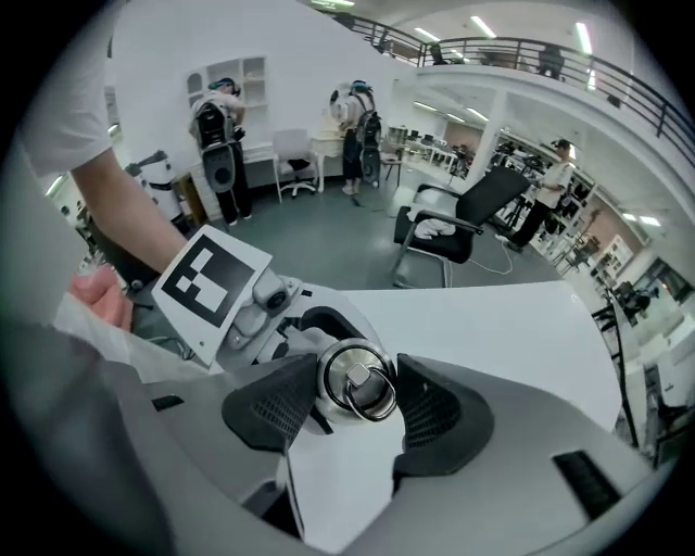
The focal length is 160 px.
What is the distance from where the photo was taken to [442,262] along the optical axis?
153.7cm

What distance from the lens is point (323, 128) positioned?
5.552ft

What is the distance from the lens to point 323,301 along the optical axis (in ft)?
0.501

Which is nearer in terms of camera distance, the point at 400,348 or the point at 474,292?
the point at 400,348

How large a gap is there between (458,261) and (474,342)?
0.846 metres

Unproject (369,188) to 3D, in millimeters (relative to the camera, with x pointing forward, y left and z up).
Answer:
(2489, -255, 1469)

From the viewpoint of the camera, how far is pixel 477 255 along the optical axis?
1.702 metres

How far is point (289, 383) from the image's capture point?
0.226ft

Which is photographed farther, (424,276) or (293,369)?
(424,276)

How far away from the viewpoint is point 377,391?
3.55 inches

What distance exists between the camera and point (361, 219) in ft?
6.167

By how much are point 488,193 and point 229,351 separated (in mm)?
1178

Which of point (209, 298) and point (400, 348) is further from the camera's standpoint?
point (400, 348)

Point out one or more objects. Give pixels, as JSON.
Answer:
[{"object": "ring", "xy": [369, 390]}]

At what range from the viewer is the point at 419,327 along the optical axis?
0.854ft

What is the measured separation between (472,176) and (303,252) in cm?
366.6

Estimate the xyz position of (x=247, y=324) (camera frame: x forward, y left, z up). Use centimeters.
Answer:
(10.8, 8.0, -3.4)

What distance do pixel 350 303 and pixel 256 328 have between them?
88mm
